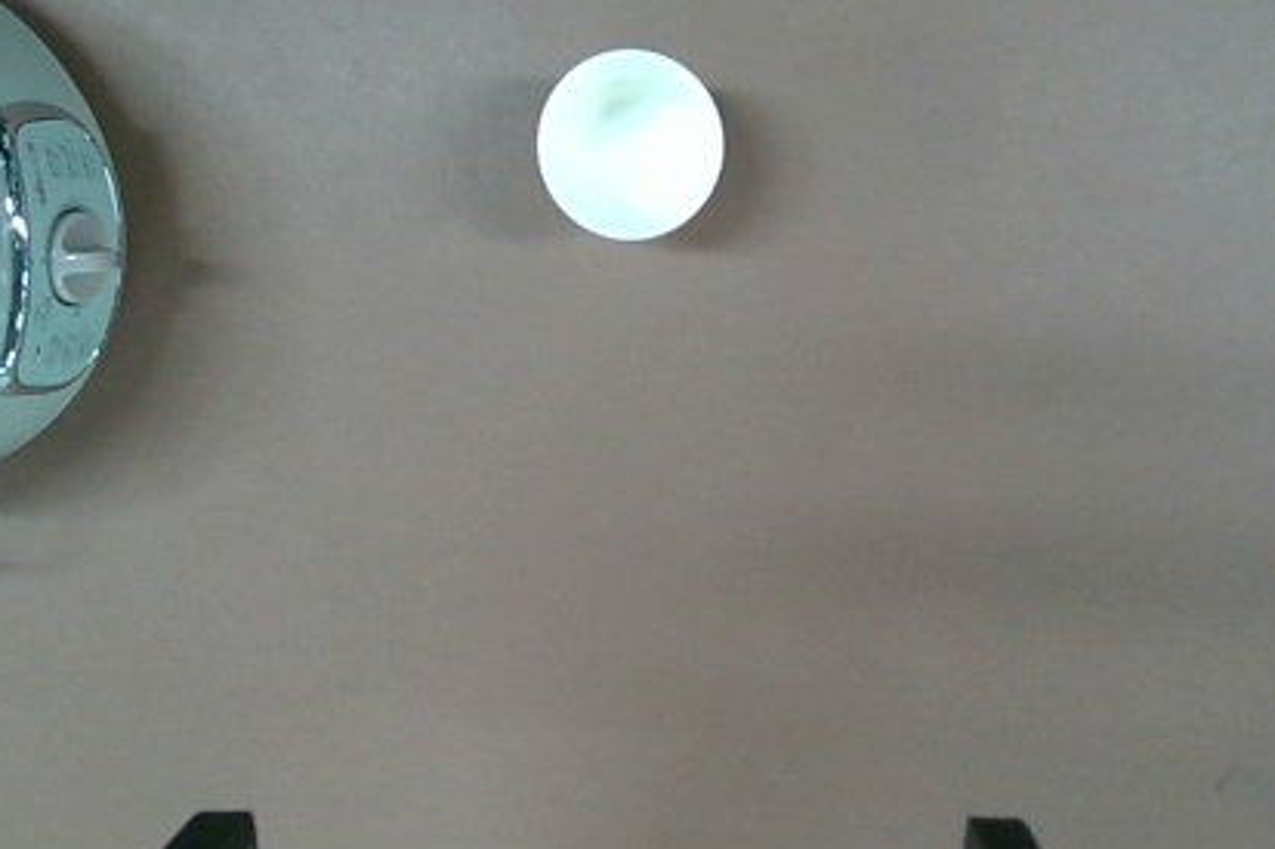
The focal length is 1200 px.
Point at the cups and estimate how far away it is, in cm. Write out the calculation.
Position in the image: (631, 146)
Opposite edges: (631, 50), (631, 239)
Span in the image = 239 - 50 = 189 px
True span ~ 7.6 cm
Depth = focal length * true span / span in the image = 1200 * 7.6 / 189 = 48.3 cm
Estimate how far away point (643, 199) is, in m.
0.51
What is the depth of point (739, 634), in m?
0.62
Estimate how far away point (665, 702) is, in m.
0.63
